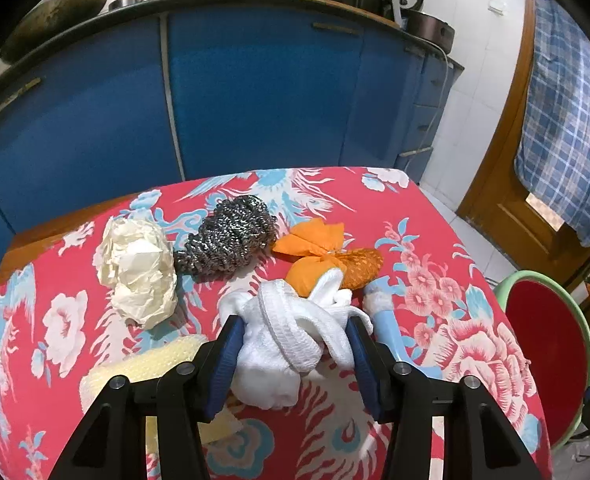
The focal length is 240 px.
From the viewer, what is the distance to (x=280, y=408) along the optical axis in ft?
0.335

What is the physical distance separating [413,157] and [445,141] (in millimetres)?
266

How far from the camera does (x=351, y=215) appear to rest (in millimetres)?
206

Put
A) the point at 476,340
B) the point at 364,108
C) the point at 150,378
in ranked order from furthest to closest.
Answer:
the point at 364,108 > the point at 476,340 > the point at 150,378

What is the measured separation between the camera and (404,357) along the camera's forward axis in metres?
0.106

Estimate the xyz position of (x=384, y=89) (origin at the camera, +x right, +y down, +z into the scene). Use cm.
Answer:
(27.9, -48.0, 62.3)

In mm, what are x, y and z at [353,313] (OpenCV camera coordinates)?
(28, 35, 111)

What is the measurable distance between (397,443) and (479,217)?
1430mm

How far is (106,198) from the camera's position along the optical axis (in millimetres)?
346

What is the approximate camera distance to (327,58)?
1.466 feet

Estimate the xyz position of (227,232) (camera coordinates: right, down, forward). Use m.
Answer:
(-0.039, -0.005, 0.137)

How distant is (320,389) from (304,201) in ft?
0.499

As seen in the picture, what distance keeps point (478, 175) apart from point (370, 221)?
3.977 ft

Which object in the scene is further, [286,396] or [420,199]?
[420,199]

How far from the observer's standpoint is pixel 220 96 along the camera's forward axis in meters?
0.382

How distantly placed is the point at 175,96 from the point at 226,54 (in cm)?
11.8

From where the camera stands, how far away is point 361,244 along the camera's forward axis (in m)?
0.183

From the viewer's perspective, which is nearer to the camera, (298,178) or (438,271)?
(438,271)

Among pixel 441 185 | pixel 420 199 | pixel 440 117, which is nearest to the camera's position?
pixel 420 199

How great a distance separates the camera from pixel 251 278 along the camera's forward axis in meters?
0.156

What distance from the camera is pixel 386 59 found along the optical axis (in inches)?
21.14

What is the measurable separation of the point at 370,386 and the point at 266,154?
545 millimetres
